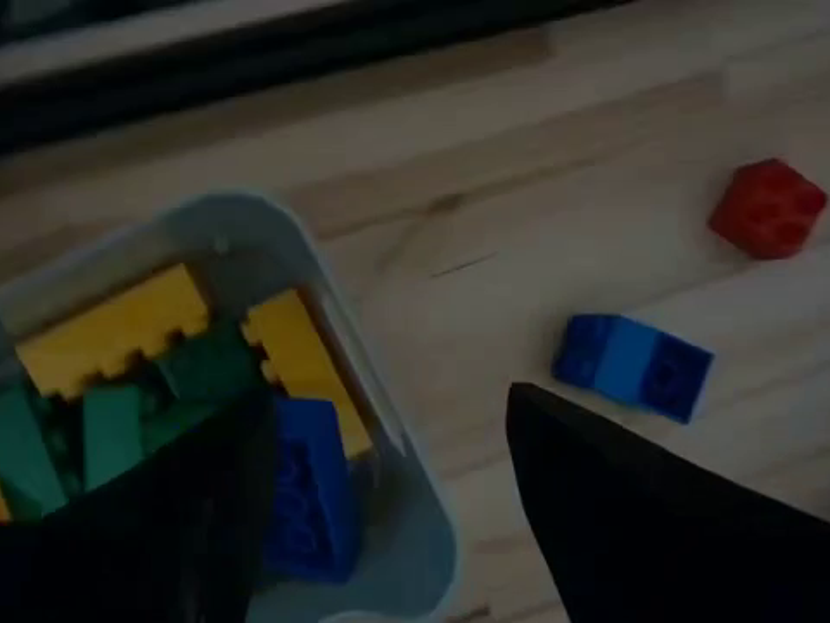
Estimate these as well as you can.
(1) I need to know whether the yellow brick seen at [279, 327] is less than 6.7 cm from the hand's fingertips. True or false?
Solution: false
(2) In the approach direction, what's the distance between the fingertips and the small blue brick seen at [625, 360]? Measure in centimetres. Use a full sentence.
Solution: Moving straight along its axis, the tool tip reaches the level of the small blue brick seen at [625, 360] after 10.1 cm.
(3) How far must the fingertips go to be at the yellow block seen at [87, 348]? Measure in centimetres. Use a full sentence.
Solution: From the fingertips, the distance to the yellow block seen at [87, 348] comes to 13.0 cm.
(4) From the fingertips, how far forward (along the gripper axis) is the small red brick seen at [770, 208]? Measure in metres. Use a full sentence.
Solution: Measured along the approach axis, the fingertips are short of the small red brick seen at [770, 208] by 0.142 m.
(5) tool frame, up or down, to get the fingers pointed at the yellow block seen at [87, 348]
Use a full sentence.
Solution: For pointing at the yellow block seen at [87, 348], the required vertical shift in the gripper's frame is down.
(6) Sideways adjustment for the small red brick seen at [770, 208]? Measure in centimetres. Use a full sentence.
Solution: The TCP must translate sideways to align with the small red brick seen at [770, 208], by 16.9 cm to the right.
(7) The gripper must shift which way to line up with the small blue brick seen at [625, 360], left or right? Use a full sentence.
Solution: To reach the small blue brick seen at [625, 360], the hand has to go right.
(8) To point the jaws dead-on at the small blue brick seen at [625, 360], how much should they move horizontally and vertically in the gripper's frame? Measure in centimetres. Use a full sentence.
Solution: The in-plane displacement from the gripper axis to the small blue brick seen at [625, 360] amounts to 9.6 cm to the right and 3.4 cm down.
